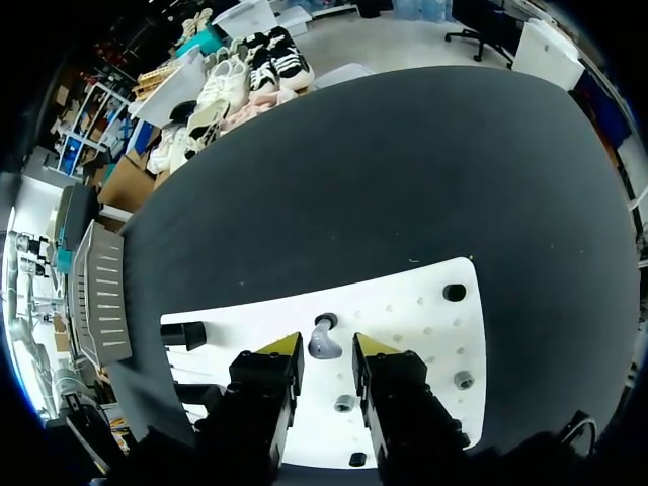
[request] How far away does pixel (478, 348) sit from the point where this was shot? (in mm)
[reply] about 105 mm
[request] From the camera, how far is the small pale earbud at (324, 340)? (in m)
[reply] about 0.098 m
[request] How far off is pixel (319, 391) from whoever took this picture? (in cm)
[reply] about 12.8 cm
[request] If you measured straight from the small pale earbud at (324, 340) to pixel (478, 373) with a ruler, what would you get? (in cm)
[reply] about 11.0 cm
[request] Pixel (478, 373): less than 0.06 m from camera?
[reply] no
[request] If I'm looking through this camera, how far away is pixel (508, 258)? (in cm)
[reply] about 11.2 cm
